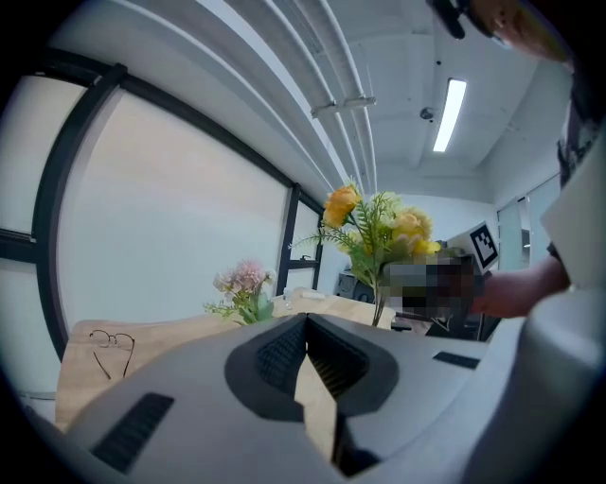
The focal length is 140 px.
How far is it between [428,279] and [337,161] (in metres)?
1.584

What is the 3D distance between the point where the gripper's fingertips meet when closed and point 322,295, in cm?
95.9

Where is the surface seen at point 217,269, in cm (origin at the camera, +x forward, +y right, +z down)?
(90.7, -60.9, 19.4)

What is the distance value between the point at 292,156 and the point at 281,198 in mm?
487

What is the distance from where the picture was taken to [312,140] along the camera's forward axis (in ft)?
3.613

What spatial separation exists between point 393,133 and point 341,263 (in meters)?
2.658

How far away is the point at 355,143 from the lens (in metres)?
2.509

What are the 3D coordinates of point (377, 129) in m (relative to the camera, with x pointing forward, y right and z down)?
(2.037, 1.344, -2.087)

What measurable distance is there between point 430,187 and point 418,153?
81.9 centimetres

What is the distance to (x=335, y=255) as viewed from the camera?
222.9cm

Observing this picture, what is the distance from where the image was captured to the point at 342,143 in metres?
1.045

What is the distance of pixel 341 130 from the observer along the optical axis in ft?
3.014

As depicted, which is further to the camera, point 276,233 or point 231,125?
point 276,233

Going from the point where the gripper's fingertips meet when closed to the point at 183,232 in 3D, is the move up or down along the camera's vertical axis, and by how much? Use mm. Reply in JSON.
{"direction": "up", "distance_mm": 114}

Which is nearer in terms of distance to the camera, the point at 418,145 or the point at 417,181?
the point at 418,145

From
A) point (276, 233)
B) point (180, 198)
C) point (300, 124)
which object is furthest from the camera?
point (276, 233)

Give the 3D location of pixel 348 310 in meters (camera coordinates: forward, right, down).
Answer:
(0.815, 0.279, 0.424)

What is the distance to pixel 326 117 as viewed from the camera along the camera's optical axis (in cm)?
80.5

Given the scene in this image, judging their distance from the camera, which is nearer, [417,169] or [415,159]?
[415,159]

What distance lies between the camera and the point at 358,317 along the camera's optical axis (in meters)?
0.727

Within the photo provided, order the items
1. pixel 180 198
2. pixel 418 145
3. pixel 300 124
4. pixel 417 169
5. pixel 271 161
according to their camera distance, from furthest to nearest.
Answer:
pixel 417 169 → pixel 418 145 → pixel 271 161 → pixel 300 124 → pixel 180 198

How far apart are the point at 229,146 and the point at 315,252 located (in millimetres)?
1808

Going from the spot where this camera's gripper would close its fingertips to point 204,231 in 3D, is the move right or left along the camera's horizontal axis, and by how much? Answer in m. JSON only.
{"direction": "left", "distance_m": 0.644}

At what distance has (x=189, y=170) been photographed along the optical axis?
2.187 ft

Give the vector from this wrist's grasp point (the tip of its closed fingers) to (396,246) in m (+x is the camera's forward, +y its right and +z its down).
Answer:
(0.067, 0.119, -0.048)

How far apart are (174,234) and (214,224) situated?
26.5 centimetres

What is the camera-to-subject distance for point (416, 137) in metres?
1.841
